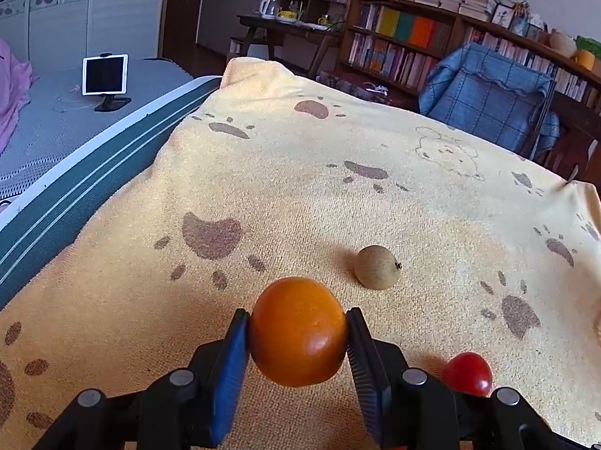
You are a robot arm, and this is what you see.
How long would a straight line from the small brown round fruit at 376,269 to the tomato at 468,373 be?
Answer: 3.1 inches
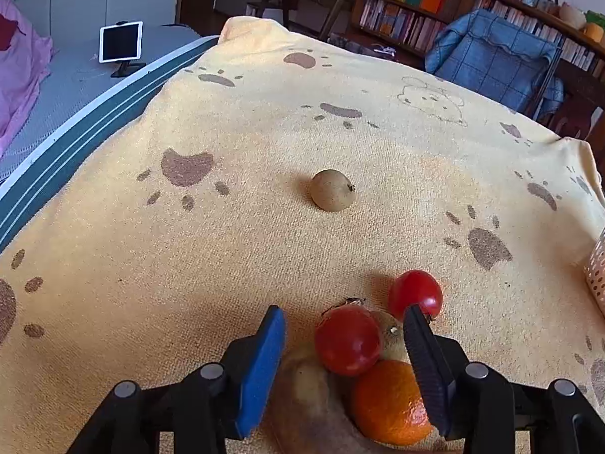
How long would a straight line from the small brown round fruit at 331,191 to the red tomato at 348,332 be?
Answer: 4.0 inches
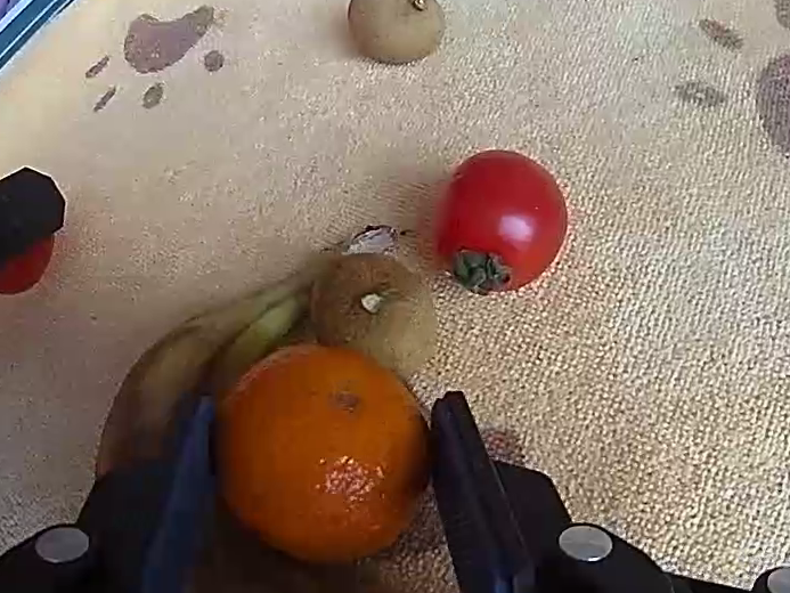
How long would a straight line from the kiwi at 397,23 to the tomato at 498,234 be?
Answer: 3.4 inches
